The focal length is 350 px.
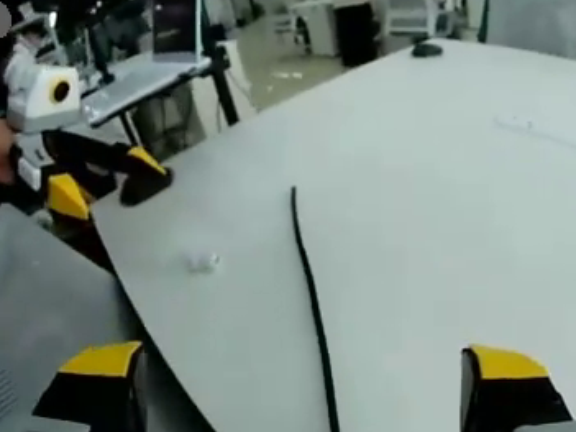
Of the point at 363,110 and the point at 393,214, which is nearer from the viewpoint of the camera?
the point at 393,214

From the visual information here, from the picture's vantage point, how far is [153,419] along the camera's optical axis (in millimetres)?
238

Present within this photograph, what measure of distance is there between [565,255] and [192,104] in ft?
6.89

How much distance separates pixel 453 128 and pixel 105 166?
50.5 cm

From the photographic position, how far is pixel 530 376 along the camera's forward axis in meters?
0.07

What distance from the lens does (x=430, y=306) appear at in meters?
0.27

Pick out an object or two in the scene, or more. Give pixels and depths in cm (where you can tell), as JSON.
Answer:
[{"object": "cable", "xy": [320, 335]}, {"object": "gland", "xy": [212, 260], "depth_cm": 38.0}, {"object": "grey mesh chair", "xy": [15, 352]}]

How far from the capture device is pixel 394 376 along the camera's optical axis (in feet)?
0.76

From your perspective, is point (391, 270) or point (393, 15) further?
point (393, 15)

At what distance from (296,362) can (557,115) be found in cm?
59.9

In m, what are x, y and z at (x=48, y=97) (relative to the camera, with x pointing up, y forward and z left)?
(0.112, 0.274, 0.242)

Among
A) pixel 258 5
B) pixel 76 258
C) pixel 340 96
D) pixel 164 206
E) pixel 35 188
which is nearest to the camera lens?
pixel 35 188

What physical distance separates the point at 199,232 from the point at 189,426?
248 mm

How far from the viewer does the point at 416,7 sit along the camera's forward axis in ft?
8.48

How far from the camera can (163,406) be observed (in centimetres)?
25.3

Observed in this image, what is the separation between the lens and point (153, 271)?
0.39m

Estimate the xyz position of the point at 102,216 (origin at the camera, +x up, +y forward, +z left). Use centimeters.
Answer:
(-0.6, 52.3, 31.0)

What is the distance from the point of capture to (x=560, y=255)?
26.5cm
